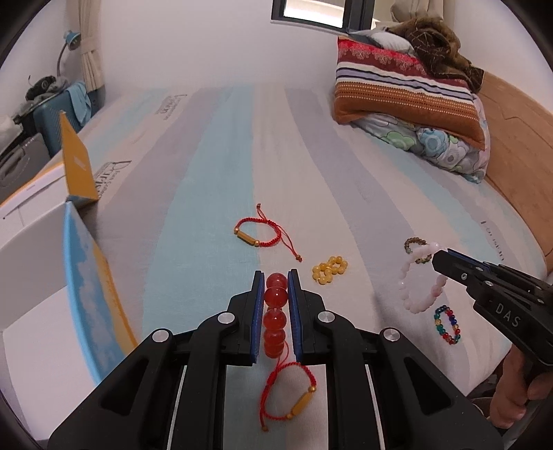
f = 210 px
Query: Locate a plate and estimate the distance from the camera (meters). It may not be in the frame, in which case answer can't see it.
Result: can't see it
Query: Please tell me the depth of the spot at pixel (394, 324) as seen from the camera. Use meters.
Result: Approximately 0.228 m.
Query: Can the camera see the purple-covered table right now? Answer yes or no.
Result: No.
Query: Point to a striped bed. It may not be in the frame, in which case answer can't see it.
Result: (214, 166)
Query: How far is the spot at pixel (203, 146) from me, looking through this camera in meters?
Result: Approximately 0.512 m.
